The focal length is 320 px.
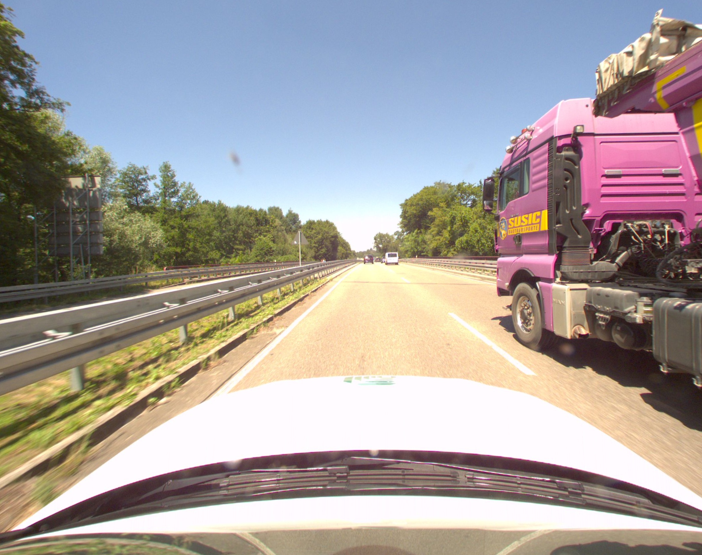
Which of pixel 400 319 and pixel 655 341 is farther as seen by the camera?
pixel 400 319

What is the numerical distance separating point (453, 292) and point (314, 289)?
546cm

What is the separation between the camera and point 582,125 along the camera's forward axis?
3.58 meters

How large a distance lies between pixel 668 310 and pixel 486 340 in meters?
2.67

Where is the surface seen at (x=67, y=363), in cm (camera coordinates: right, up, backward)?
(-262, -77, -318)

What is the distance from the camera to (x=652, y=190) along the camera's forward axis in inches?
131

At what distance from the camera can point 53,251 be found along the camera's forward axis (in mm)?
22053

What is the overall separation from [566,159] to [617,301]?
1867 mm

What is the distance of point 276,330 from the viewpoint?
6575mm

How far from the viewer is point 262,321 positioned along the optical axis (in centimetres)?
698

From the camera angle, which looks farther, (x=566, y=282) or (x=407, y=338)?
(x=407, y=338)

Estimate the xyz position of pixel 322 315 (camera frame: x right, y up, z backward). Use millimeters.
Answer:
(-686, -887, -7916)

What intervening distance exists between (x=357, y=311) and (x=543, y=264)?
478 cm

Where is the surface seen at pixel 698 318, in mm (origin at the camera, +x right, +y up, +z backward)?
(2847, -329, -2553)

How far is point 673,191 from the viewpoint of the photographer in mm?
3338

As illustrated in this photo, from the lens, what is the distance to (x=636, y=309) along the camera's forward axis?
10.2 feet

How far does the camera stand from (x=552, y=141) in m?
4.22

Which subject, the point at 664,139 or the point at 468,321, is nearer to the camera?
the point at 664,139

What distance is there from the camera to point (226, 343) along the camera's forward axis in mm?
5291

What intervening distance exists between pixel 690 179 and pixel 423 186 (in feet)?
220

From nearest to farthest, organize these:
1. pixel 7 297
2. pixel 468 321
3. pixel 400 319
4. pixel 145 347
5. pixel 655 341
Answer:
1. pixel 655 341
2. pixel 145 347
3. pixel 468 321
4. pixel 400 319
5. pixel 7 297

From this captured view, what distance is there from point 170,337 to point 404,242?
57.7 m

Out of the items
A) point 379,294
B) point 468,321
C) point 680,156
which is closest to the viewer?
point 680,156
